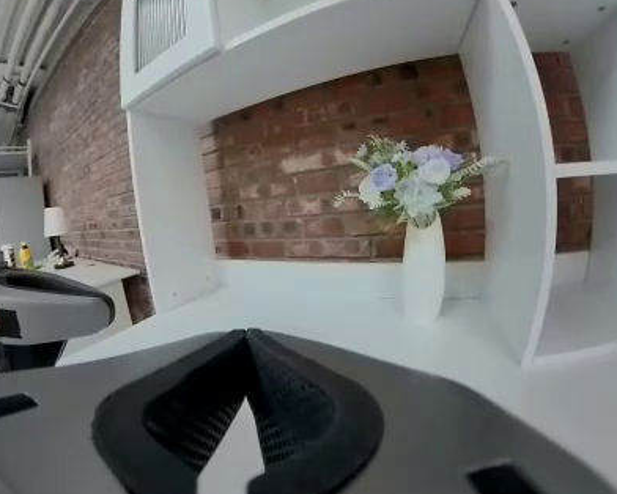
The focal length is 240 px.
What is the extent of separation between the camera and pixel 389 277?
0.548 meters

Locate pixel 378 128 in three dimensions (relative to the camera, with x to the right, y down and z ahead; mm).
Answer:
(181, -281, 543)

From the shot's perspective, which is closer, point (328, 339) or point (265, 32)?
point (265, 32)

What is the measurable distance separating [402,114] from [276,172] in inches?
14.29

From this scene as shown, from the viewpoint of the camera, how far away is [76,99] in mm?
916

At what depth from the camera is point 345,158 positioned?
0.586 meters

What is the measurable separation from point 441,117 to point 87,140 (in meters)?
1.742

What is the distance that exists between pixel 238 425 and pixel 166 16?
0.713 metres

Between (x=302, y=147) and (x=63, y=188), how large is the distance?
1.986m

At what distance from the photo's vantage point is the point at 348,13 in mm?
255

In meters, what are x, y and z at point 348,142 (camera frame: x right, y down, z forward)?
(0.109, -0.259, 0.573)

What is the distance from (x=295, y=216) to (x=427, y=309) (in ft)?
1.315

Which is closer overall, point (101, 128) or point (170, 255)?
point (170, 255)

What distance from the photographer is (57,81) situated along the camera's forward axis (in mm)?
981

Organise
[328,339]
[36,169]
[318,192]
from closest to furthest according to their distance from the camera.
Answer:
[328,339] < [318,192] < [36,169]

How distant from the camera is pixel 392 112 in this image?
0.522 meters

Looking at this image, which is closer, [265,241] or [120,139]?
[265,241]

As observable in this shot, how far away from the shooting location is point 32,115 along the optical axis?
1.324 meters

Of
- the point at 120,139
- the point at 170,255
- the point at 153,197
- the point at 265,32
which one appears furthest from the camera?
the point at 120,139

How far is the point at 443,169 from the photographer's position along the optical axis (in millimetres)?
323

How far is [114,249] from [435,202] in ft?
4.734

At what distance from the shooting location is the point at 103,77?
0.786 meters

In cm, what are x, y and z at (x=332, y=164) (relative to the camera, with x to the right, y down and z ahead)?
(6.8, -21.1, 60.0)
